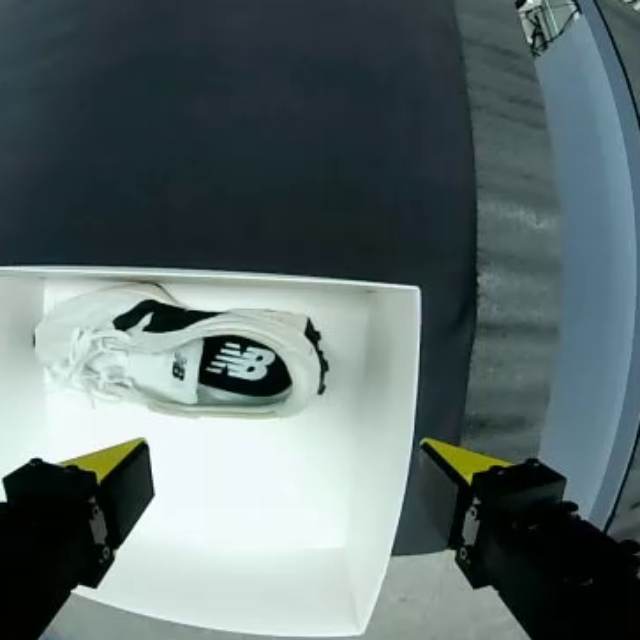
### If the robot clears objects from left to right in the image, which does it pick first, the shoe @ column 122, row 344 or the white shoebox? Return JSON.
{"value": "the shoe"}

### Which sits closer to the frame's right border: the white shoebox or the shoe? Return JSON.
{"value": "the white shoebox"}

